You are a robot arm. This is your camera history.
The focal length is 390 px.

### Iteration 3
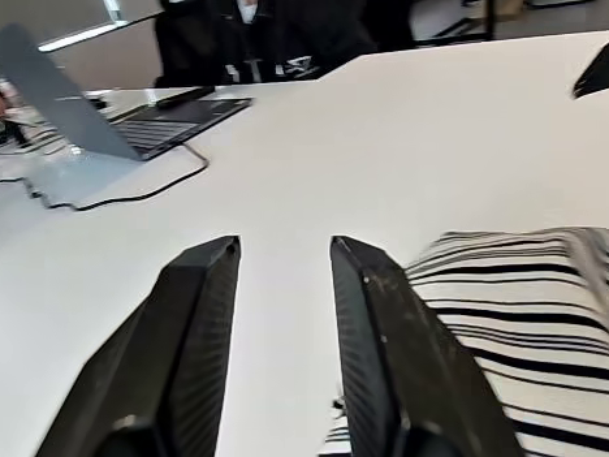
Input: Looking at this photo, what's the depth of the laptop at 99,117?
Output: Around 59.0 cm
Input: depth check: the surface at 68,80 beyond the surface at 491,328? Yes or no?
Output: Yes
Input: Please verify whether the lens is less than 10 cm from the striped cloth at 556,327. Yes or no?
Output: No
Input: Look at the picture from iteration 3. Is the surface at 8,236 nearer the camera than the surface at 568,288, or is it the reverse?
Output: The surface at 568,288
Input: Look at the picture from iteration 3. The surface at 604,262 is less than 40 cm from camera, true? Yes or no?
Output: Yes

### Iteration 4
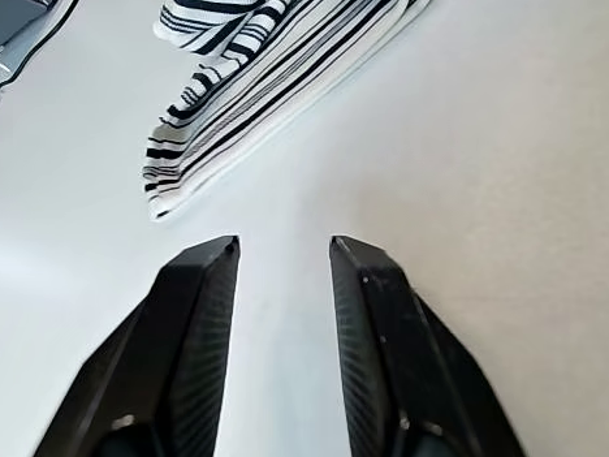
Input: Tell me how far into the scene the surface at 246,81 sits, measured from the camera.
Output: Around 17.6 cm

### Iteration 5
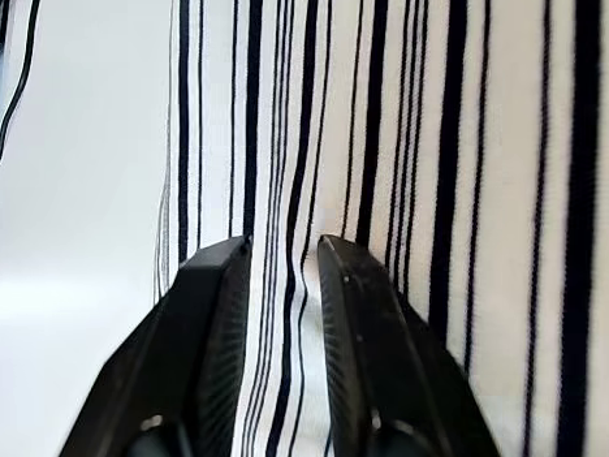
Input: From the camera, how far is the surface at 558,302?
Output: Around 6.9 cm
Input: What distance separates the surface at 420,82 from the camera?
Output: Around 8.8 cm

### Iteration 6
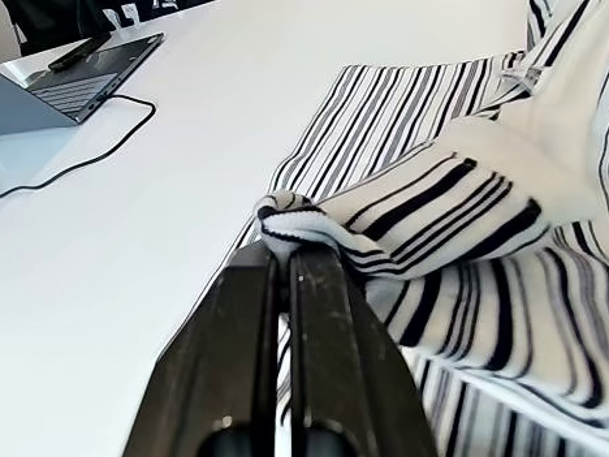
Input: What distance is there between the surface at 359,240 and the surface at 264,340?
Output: Around 3.9 cm
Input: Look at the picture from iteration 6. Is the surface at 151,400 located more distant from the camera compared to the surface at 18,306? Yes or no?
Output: No
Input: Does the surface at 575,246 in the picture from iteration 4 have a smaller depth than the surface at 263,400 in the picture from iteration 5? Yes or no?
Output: Yes
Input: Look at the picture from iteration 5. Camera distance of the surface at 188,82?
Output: Around 15.3 cm
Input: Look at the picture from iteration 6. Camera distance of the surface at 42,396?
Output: Around 27.6 cm
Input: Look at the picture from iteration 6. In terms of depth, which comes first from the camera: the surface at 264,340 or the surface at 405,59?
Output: The surface at 264,340
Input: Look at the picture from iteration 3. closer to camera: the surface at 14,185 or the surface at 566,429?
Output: The surface at 566,429
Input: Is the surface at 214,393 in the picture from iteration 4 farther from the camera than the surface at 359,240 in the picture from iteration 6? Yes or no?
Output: No
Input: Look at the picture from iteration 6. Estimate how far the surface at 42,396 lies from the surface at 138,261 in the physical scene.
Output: Around 11.7 cm
